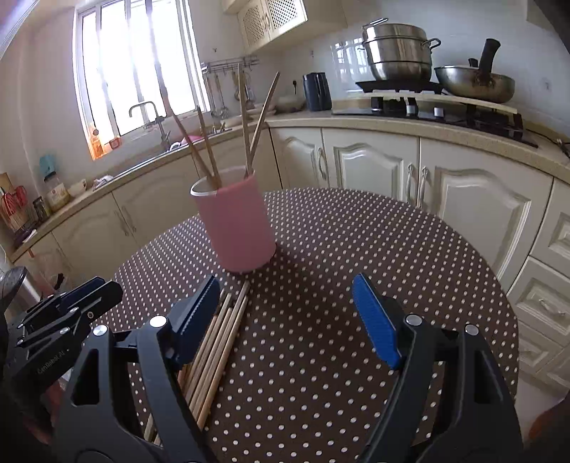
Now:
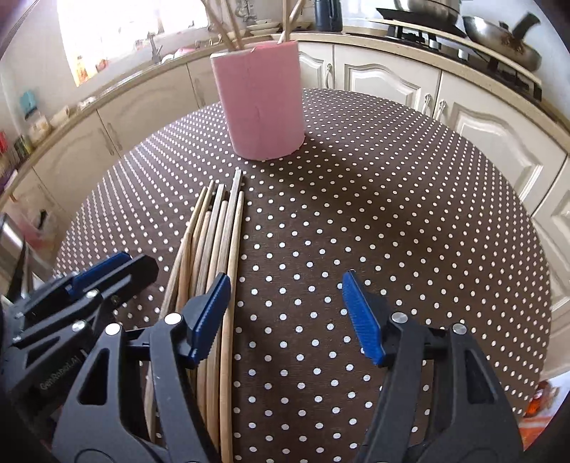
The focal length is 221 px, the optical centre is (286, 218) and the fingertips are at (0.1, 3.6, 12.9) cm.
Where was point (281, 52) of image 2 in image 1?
[242, 191]
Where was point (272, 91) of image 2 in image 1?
[239, 221]
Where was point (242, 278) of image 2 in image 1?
[232, 365]
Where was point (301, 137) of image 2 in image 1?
[272, 249]
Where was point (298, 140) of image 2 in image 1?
[268, 253]
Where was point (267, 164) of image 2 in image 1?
[243, 277]
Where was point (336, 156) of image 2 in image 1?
[305, 270]
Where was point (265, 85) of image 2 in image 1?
[233, 218]
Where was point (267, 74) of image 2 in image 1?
[233, 210]
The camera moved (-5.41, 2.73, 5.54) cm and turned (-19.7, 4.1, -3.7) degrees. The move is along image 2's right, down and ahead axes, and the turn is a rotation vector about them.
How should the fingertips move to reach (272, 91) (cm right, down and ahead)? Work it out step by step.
Same point in image 1: (239, 221)
Lens distortion: large, but it mostly cancels out here
Corrected for the turn = (239, 221) rotated by (19.7, -4.1, 3.7) degrees = (221, 138)
Disparity in x = 221 − 272 = -51 px
Pixels from centre = 221 − 286 = -65 px
Depth = (focal length × move right − pixels from centre × move ahead) / disparity = (221 × (-5.41) − (-65) × 5.54) / (-51) = (-1195.61 − (-360.1)) / (-51) = -835.51 / (-51) = 16.4 cm
Right of the camera ≈ -1.2 cm
Down from the camera ≈ -10.7 cm
From the fingertips = (right, down, depth) − fingertips = (-1.2, -10.7, 16.4) − (0.1, 3.6, 12.9) = (-1.3, -14.3, 3.5) cm
Is that point where the fingertips would close? no
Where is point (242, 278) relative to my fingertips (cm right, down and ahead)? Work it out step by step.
Same point in image 1: (232, 365)
Lens distortion: too large to triangulate
Depth by eye ≈ 13.5 cm
Right of the camera ≈ -2.8 cm
Down from the camera ≈ 3.8 cm
From the fingertips = (right, down, depth) − fingertips = (-2.8, 3.8, 13.5) − (0.1, 3.6, 12.9) = (-2.9, 0.2, 0.6) cm
Is that point where the fingertips would close? maybe
